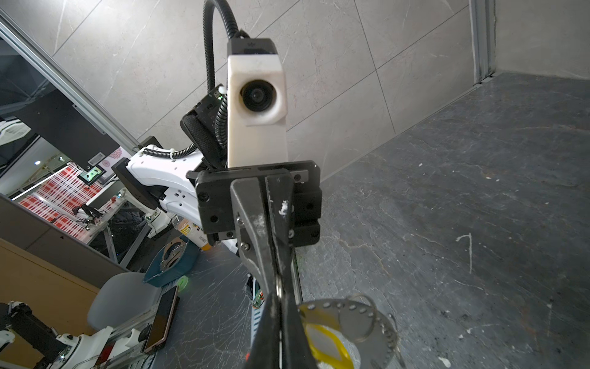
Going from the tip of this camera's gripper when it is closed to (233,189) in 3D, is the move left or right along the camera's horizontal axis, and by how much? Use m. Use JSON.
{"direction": "left", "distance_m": 0.032}

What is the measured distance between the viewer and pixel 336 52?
1.938 feet

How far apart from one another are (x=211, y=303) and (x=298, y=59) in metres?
0.703

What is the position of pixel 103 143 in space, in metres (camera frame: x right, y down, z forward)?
(-0.642, -0.141, 0.743)

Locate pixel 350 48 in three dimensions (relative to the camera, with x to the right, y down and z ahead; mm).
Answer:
(195, -365, 589)

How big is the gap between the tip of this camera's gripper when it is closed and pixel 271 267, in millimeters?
16

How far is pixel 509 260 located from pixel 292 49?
0.617 m

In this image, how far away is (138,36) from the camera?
1.745ft

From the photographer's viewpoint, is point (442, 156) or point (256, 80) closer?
point (256, 80)

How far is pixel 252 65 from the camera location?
0.365 feet

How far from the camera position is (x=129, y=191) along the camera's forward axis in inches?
16.16

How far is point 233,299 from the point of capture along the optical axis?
55.7 centimetres

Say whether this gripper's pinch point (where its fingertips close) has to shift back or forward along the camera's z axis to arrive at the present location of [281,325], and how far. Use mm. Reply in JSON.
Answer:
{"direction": "back", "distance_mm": 20}

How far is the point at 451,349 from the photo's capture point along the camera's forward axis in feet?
0.915

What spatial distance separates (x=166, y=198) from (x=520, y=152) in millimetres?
713

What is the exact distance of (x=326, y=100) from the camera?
2.138ft

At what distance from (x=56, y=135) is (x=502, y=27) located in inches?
52.58

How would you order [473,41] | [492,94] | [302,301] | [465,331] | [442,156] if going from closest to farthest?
[465,331] < [302,301] < [442,156] < [492,94] < [473,41]

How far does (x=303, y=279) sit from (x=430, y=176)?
0.368m

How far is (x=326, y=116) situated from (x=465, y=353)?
1.931ft

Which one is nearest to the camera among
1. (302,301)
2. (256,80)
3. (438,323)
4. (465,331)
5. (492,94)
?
(256,80)

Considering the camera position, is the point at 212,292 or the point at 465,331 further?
the point at 212,292

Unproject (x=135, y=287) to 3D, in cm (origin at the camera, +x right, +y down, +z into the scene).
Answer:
(-67.8, 44.3, 96.0)

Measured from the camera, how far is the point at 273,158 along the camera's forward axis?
6.44 inches

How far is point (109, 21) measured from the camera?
513mm

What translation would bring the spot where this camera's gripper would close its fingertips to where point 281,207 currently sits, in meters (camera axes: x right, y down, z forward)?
(0.000, -0.037, 0.038)

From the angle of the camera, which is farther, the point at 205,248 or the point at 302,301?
the point at 205,248
